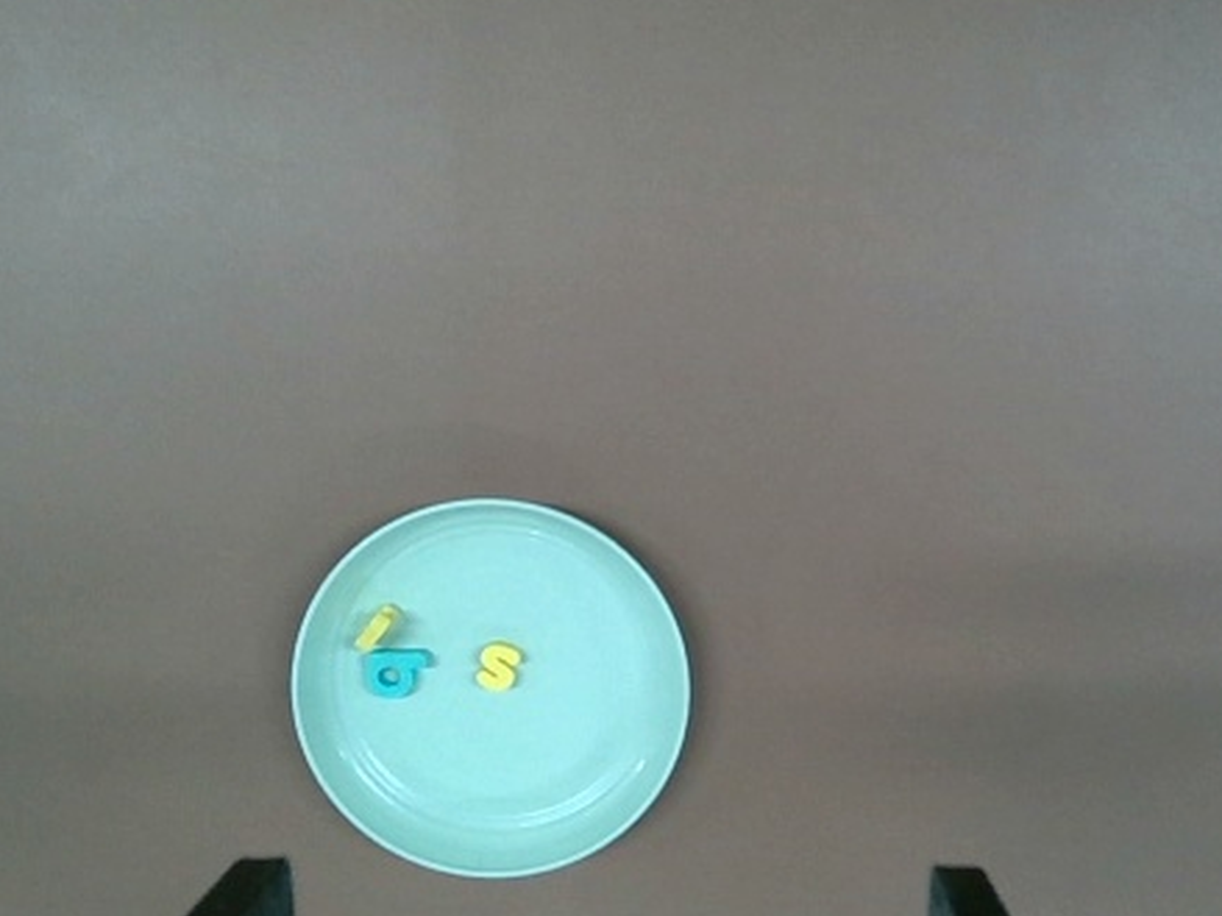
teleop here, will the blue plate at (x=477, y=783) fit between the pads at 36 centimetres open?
yep
